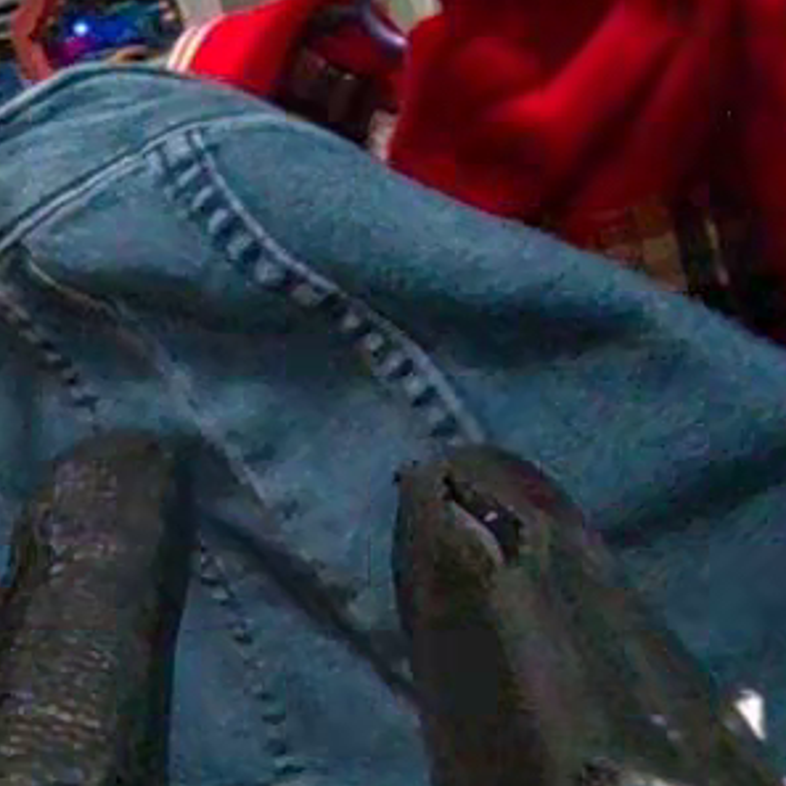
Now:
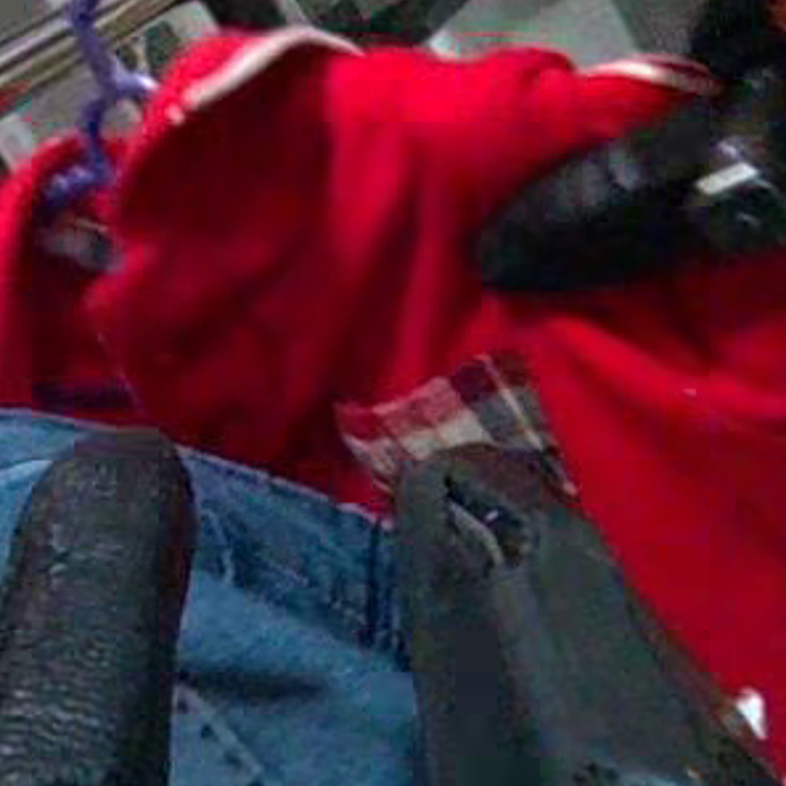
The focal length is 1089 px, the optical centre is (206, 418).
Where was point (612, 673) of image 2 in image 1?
on the gripper
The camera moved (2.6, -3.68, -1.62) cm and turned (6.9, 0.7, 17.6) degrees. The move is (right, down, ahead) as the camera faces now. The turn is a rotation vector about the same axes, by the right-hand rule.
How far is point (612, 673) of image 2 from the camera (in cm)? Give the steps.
Match in image 1: it moves with the camera, so can't triangulate
Depth by eye ≈ 6.6 cm
